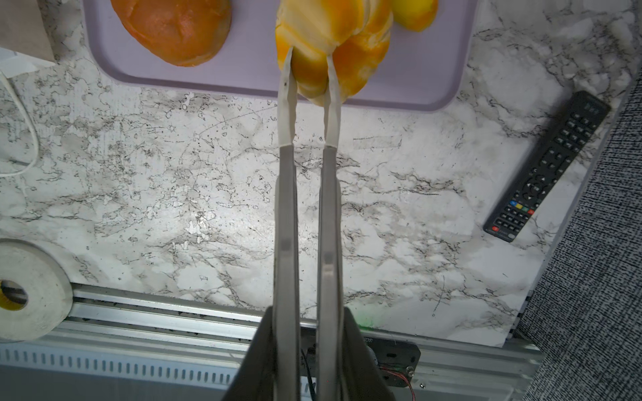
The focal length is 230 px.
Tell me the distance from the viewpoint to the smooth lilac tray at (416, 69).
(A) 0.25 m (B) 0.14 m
(A) 0.25 m
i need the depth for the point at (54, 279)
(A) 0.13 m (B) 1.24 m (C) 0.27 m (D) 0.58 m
(C) 0.27 m
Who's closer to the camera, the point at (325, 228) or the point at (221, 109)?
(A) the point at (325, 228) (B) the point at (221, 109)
(A) the point at (325, 228)
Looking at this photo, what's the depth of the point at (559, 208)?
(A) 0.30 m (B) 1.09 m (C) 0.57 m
(A) 0.30 m
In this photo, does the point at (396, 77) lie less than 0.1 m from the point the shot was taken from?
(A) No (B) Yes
(A) No
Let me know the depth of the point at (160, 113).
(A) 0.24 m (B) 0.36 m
(A) 0.24 m
